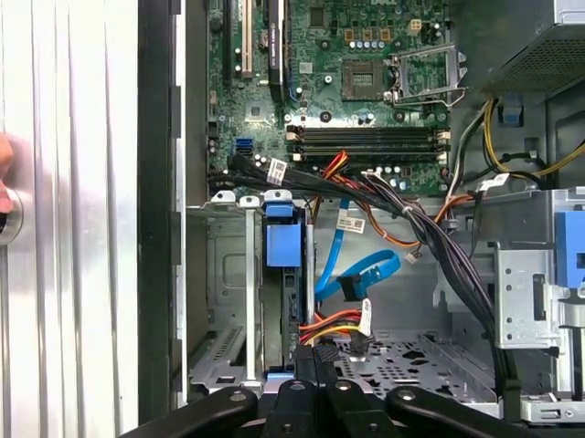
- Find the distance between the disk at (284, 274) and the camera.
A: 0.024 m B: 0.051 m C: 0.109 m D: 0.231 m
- D: 0.231 m
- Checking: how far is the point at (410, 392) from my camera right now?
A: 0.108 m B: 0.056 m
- A: 0.108 m
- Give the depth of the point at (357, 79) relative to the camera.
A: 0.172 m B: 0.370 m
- B: 0.370 m
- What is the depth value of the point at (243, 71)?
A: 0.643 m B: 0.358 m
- B: 0.358 m
